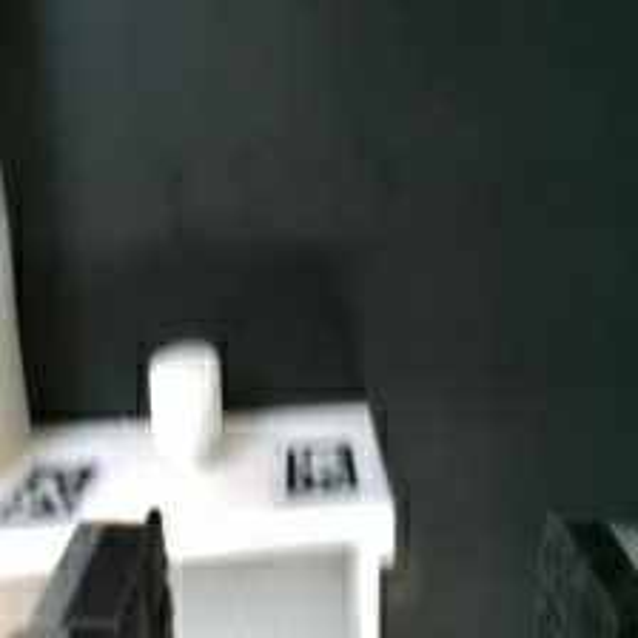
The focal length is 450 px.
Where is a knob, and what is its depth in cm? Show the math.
Location: (183, 400)
Edges: (149, 404), (220, 404)
Apparent size = 220 - 149 = 71 px
Real size: about 1.9 cm
Depth = focal length * real size / apparent size = 450 * 1.9 / 71 = 12.0 cm
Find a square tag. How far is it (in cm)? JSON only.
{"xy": [320, 468], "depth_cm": 12.9}
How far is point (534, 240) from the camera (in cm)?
15.1
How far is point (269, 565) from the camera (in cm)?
16.2
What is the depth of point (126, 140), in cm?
13.9
